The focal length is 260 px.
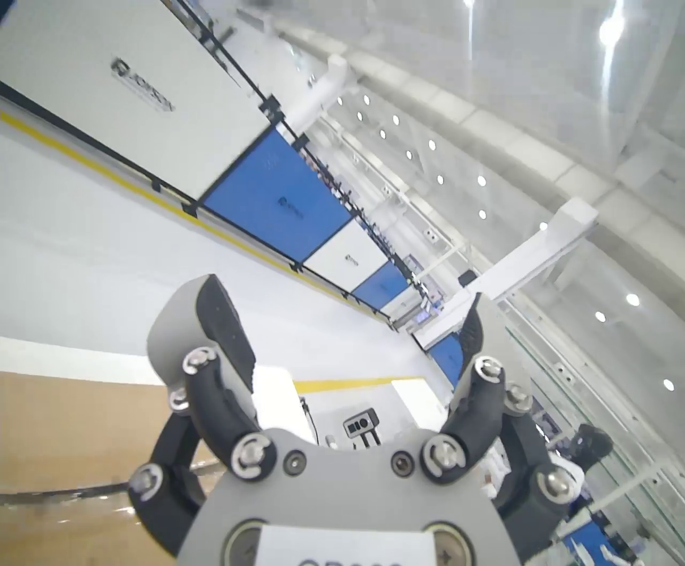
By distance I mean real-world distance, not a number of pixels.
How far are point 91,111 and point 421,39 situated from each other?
18.050ft

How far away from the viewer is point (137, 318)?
1212mm

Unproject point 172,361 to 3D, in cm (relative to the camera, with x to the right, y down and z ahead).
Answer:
(-5.4, 2.4, 7.6)

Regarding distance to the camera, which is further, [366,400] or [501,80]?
[501,80]

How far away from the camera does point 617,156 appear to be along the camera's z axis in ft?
11.126

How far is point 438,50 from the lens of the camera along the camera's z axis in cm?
441.6

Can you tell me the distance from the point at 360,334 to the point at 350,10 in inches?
262.34

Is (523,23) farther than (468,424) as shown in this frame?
Yes

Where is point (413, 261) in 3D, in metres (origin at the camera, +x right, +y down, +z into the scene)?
(1.643, -0.554, 6.472)

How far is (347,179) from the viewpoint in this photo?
22.420ft

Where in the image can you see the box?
(64,427)

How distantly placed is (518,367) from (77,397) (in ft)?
1.284

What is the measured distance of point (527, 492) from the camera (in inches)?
2.31

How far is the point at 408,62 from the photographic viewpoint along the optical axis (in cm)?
509.3

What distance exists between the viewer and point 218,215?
237.6cm

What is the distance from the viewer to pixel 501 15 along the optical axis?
3.284 meters

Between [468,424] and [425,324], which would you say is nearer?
[468,424]

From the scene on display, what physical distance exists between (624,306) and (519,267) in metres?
2.016
